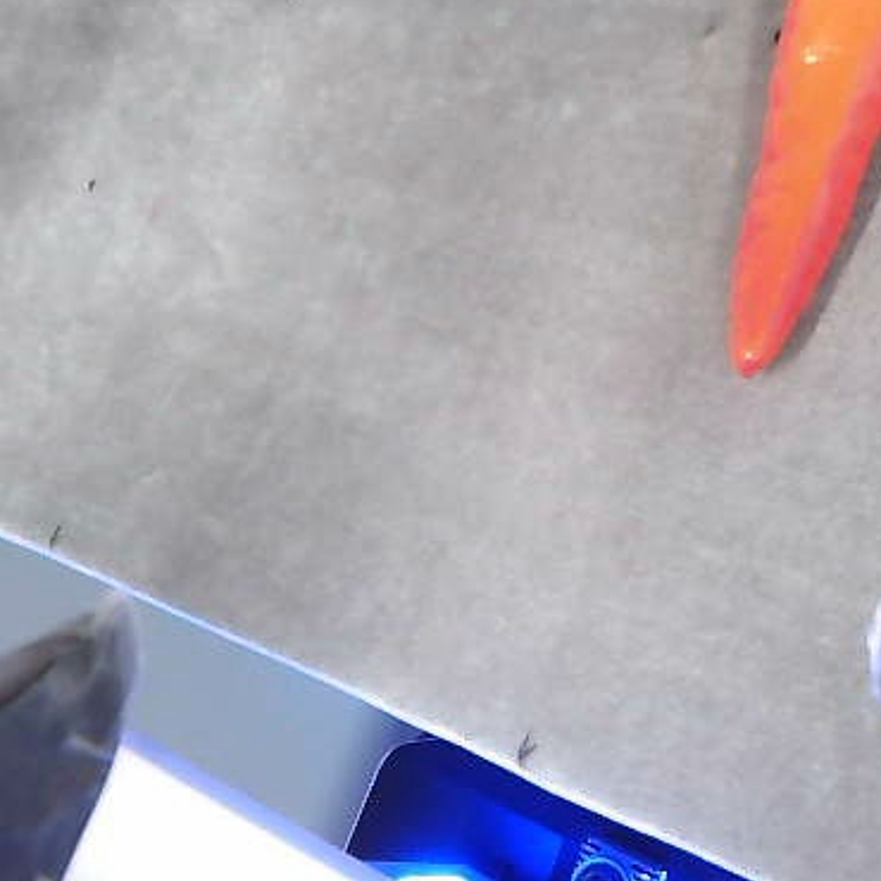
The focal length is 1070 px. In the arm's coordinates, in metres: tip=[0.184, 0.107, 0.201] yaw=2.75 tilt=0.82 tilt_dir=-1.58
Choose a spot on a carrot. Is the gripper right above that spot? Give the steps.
Carrot: at (817, 127)
Going straight down, the gripper lands at: (764, 750)
Offset right in the image ≈ 0.035 m
Offset up in the image ≈ 0.174 m
Image right, in the arm's axes = (cos(yaw), sin(yaw)) = (cos(2.75), sin(2.75)) = (-0.924, 0.382)
Image up, in the arm's axes = (-sin(yaw), cos(yaw)) = (-0.382, -0.924)
Move = offset right × image right + offset up × image up = 0.035 × (-0.924, 0.382) + 0.174 × (-0.382, -0.924) = (-0.099, -0.147) m
New position = tip + move = (0.184, 0.107) + (-0.099, -0.147) = (0.085, -0.040) m
Distance to move = √((-0.099)² + (-0.147)²) = 0.177 m
Lined up (within 0.02 m)? 0.177 ≥ 0.02, so no
